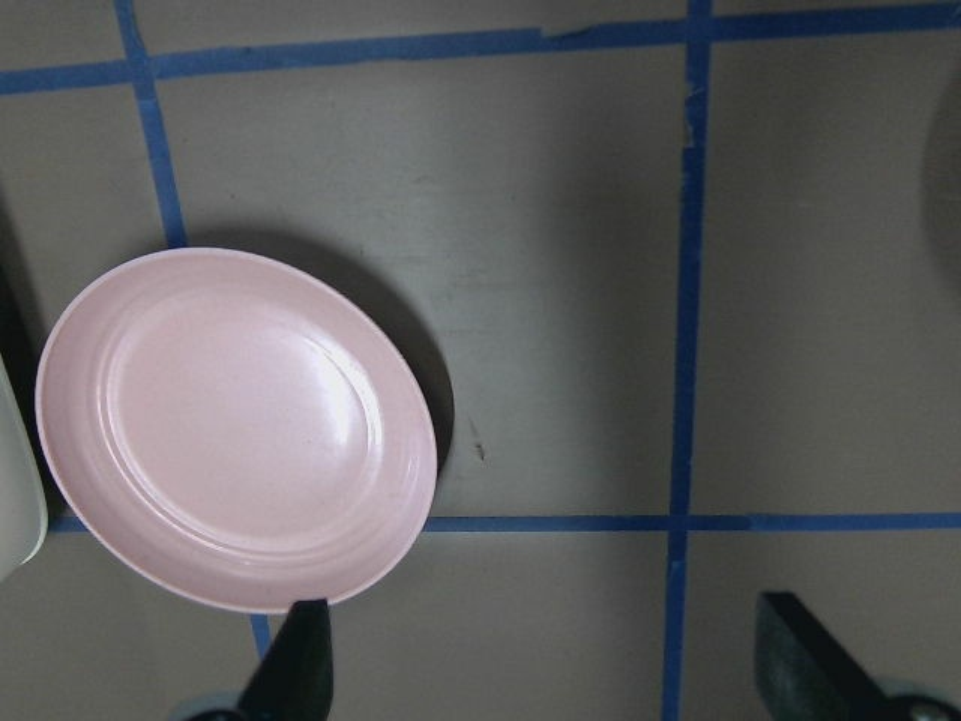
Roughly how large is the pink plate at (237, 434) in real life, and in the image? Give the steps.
Physical span ≈ 19.7 cm
Opposite edges: (64, 316), (408, 546)
Span in the image = √((408 − 64)² + (546 − 316)²) = 414 px
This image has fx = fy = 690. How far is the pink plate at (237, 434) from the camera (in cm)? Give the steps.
Distance = focal length × physical span ÷ span in the image = 690 × 19.7 ÷ 414 = 32.8 cm
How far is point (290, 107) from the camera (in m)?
0.291
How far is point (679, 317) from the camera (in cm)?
31.6
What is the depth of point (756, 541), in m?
0.356
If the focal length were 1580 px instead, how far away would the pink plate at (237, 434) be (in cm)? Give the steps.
Distance = focal length × physical span ÷ span in the image = 1580 × 19.7 ÷ 414 = 75.2 cm
